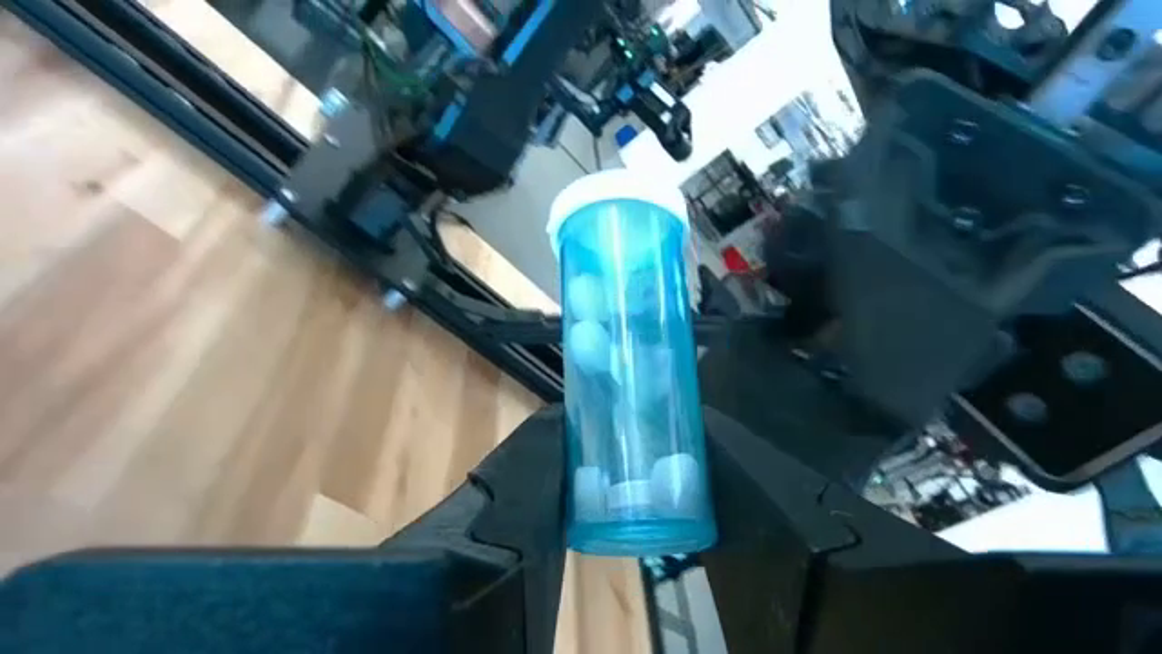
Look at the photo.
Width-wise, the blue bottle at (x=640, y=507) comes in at 22 millimeters.
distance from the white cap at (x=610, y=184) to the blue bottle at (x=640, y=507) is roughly 57 millimeters
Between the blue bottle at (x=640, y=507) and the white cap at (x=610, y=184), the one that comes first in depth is the blue bottle.
